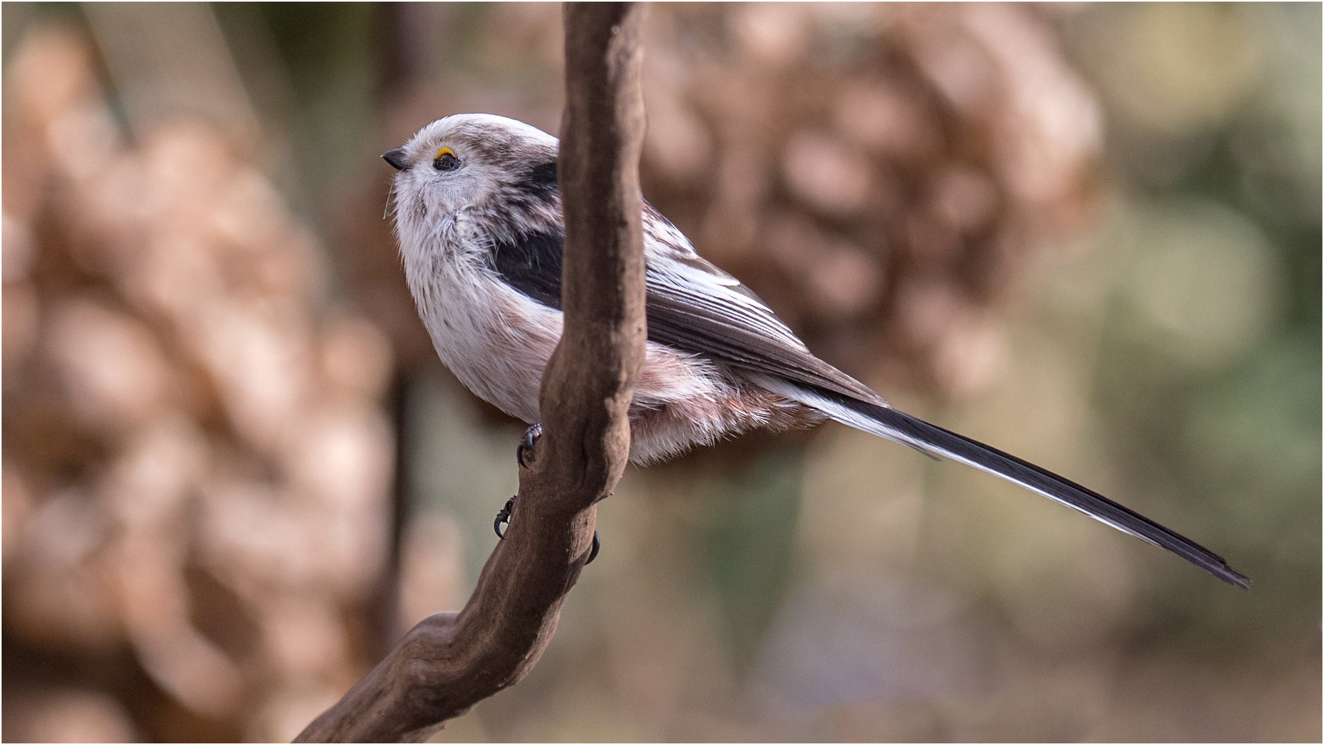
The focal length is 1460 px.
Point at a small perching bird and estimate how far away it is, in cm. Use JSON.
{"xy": [687, 306], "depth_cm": 20.1}
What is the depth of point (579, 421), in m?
0.17
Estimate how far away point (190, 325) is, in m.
0.30
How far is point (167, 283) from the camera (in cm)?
29.7
